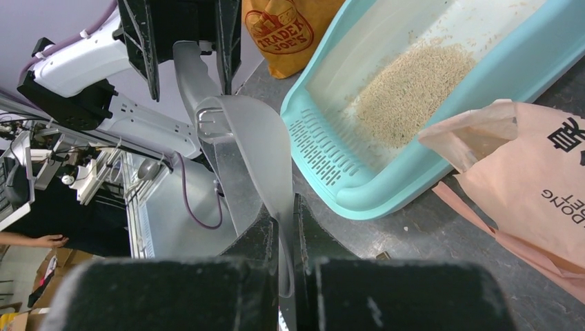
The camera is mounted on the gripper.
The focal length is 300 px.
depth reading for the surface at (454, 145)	306 mm
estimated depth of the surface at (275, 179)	129 mm
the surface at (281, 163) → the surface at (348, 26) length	501 mm
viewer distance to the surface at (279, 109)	763 mm
